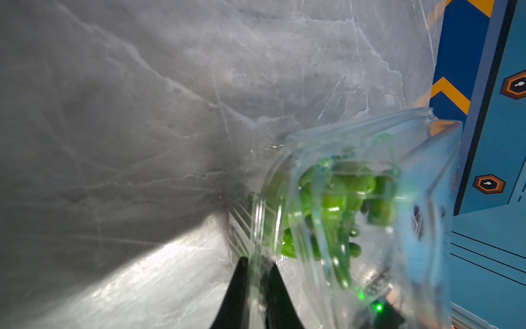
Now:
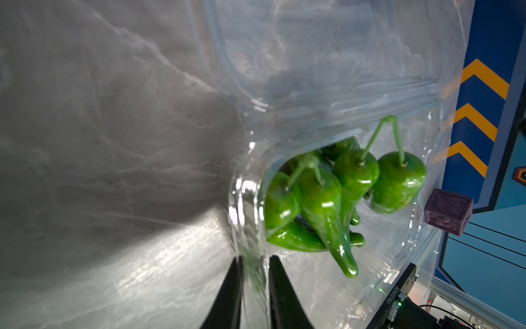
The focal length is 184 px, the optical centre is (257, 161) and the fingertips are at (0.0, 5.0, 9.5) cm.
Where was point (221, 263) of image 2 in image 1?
[203, 282]
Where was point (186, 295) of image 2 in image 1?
[163, 321]
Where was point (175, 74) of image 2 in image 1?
[156, 79]
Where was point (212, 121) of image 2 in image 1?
[197, 131]
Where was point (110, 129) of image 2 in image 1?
[76, 139]
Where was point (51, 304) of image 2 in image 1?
out of view
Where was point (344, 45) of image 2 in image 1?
[330, 57]
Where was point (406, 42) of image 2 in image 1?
[386, 59]
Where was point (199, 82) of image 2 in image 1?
[183, 88]
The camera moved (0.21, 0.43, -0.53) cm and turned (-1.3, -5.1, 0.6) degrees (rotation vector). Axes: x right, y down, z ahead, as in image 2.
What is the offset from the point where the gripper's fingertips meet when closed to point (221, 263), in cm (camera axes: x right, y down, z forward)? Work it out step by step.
Match in image 1: (203, 282)
Lens distortion: small
Corrected for the turn = (203, 282) rotated by (1.3, 5.1, -0.6) degrees = (222, 274)
Parallax in y = 274 − 263 = 11 px
Pixels from centre = 274 − 161 = 113 px
Depth = (focal length × move down − pixels from centre × move ahead) / parallax = (184 × 0.43 − 113 × (-0.53)) / 11 = (79.12 − (-59.89)) / 11 = 139.01 / 11 = 12.6 cm
Right of the camera ≈ -2.5 cm
Down from the camera ≈ 6.5 cm
Offset = (right, down, depth) − fingertips = (-2.5, 6.5, 12.6) − (0.0, 5.0, 9.5) = (-2.5, 1.5, 3.1) cm
Would closing now pinch that exact spot? no
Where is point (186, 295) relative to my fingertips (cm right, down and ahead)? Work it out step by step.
Match in image 1: (163, 321)
Lens distortion: small
Corrected for the turn = (163, 321) rotated by (1.3, 5.1, -0.6) degrees = (186, 309)
Parallax in y = 309 − 295 = 14 px
Pixels from centre = 309 − 161 = 148 px
Depth = (focal length × move down − pixels from centre × move ahead) / parallax = (184 × 0.43 − 148 × (-0.53)) / 14 = (79.12 − (-78.44)) / 14 = 157.56 / 14 = 11.3 cm
Right of the camera ≈ -4.4 cm
Down from the camera ≈ 7.7 cm
Offset = (right, down, depth) − fingertips = (-4.4, 7.7, 11.3) − (0.0, 5.0, 9.5) = (-4.4, 2.7, 1.8) cm
Would closing now pinch that exact spot? no
